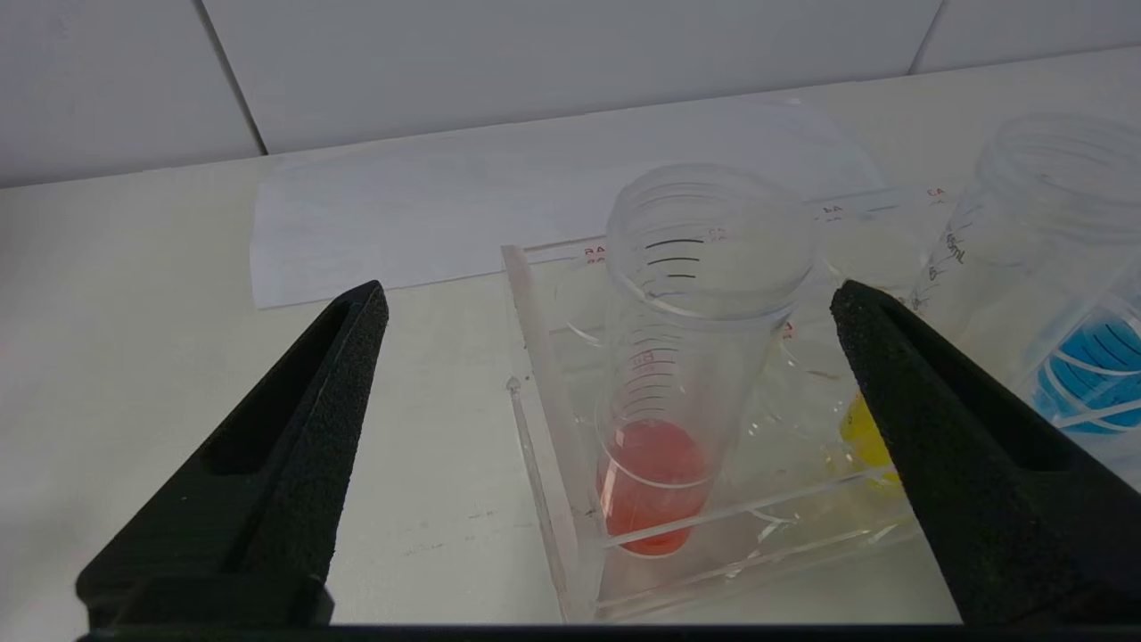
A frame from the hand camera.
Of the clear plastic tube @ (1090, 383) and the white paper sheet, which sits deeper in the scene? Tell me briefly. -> That's the white paper sheet.
